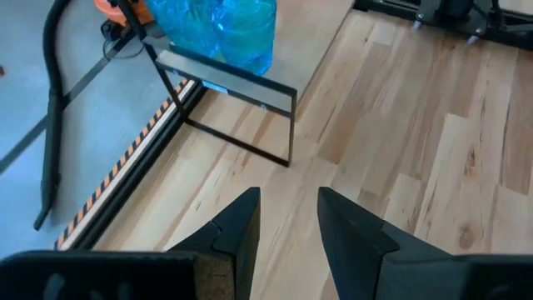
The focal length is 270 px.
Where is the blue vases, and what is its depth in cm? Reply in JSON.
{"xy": [225, 30], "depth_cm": 27.2}
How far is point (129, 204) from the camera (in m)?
0.419
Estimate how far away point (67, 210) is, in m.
1.316
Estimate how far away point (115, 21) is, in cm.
175.4
